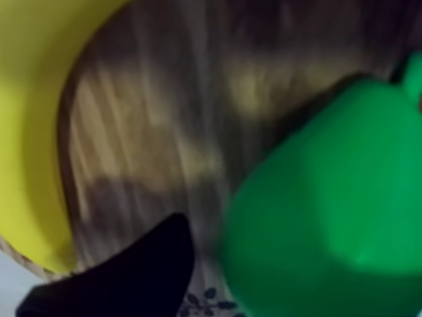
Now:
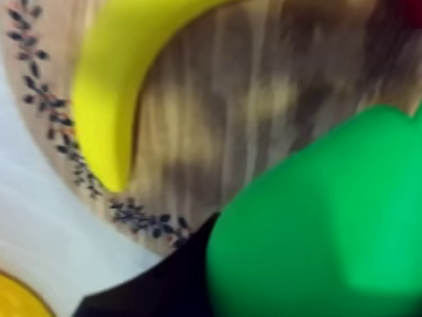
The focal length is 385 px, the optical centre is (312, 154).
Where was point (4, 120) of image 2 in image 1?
out of view
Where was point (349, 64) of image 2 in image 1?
[340, 53]
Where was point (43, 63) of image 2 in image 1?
out of view
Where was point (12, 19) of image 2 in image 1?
out of view
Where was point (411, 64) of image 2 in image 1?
out of view
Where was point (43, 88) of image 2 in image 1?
out of view
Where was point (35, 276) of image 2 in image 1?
out of view
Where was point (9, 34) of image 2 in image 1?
out of view
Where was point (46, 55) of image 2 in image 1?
out of view
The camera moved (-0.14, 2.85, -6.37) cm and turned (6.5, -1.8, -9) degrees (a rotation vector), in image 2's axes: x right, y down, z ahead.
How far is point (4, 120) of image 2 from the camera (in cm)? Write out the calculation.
Match in image 1: out of view, so can't triangulate
Depth by eye ~ 19.5 cm
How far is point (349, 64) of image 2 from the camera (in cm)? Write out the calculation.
Match in image 1: (340, 53)
Lens distortion: small
Without the rotation = (340, 53) rotated by (-6.5, 1.8, 9) degrees = (363, 104)
Disparity in y = 104 - 64 = 40 px
Pixels from centre = 104 - 154 = -50 px
Depth = (focal length * move down - pixels from centre * move ahead) / disparity = (385 * 2.85 - (-50) * (-6.37)) / 40 = (1097.25 - 318.5) / 40 = 778.75 / 40 = 19.5 cm
